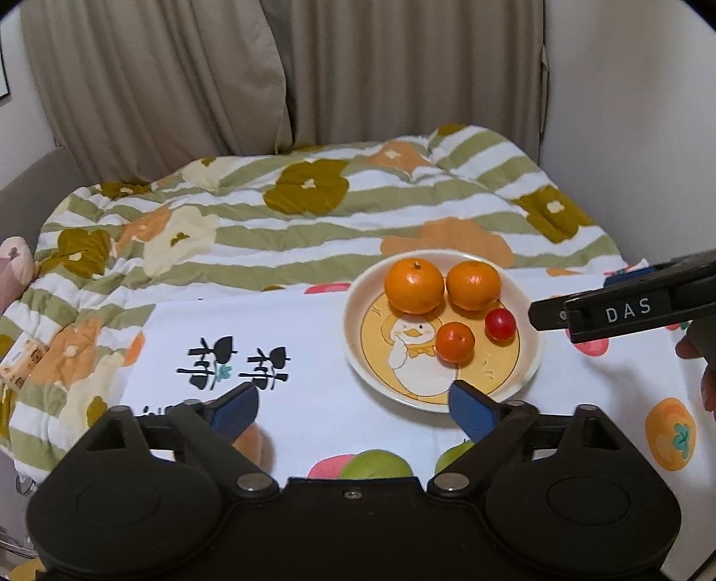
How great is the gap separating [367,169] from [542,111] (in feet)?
2.83

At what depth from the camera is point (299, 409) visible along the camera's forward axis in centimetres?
28.9

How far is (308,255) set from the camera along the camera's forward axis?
73.6 centimetres

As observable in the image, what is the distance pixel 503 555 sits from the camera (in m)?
0.04

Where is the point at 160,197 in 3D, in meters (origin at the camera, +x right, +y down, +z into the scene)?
(-0.746, -0.439, 1.092)

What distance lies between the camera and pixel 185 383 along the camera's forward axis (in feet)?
1.04

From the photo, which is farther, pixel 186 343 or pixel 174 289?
pixel 174 289

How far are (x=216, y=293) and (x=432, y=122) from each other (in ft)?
3.49

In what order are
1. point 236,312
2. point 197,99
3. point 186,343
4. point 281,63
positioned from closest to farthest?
point 186,343 < point 236,312 < point 281,63 < point 197,99

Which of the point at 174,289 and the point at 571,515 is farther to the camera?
the point at 174,289

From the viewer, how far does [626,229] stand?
758mm

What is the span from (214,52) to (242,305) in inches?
41.36

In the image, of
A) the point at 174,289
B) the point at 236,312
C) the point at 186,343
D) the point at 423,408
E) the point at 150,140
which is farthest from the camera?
the point at 150,140

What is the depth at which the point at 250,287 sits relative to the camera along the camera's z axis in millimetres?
707

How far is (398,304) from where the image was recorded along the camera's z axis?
328mm

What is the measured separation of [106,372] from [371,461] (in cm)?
64.4

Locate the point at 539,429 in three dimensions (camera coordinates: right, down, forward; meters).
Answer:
(0.056, 0.035, 0.083)

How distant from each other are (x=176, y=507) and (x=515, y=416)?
91 mm

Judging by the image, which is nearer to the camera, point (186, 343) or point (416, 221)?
point (186, 343)

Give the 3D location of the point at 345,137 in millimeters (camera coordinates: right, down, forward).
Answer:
(-28, -684, 1201)

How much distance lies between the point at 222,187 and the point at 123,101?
0.69 meters

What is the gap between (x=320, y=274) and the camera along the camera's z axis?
69.1 cm

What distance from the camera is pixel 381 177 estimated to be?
0.83 meters
